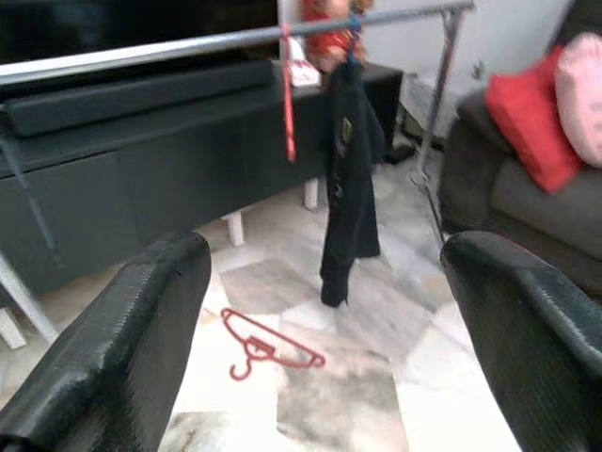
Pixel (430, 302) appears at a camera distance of 1246 millimetres.
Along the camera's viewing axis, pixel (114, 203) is 978 millimetres out.
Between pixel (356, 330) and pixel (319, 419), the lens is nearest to pixel (319, 419).
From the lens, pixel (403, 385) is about 1007 millimetres away.
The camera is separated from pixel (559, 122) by 1109 millimetres.
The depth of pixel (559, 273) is 72 millimetres.
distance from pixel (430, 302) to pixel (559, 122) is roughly 657 millimetres
